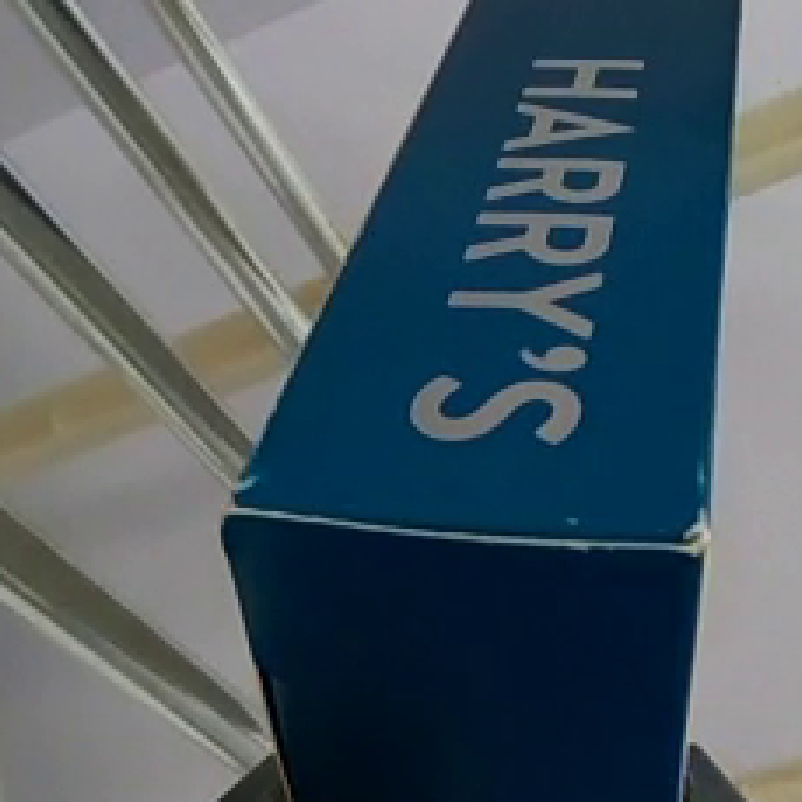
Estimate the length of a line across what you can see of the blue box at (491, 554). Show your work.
True span ≈ 3.1 cm
Endpoints: (221, 532), (703, 572)
Apparent span = √((703 - 221)² + (572 - 532)²) = 484 px
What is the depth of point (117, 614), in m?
0.178
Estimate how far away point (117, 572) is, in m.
0.512
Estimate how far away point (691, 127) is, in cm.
12.9
